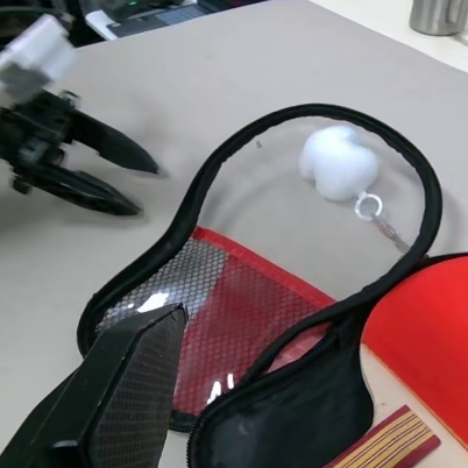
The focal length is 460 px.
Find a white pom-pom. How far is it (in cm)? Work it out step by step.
Position in the image: (341, 168)
Edges: (313, 132), (360, 193)
Size in the image = √((360 − 313)² + (193 − 132)²) = 77 px
Actual size ≈ 6.1 cm
Depth = focal length × actual size ÷ size in the image = 460 × 6.1 ÷ 77 = 36.4 cm
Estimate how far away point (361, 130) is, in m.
0.44
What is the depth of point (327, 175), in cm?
36.2
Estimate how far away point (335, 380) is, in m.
0.25
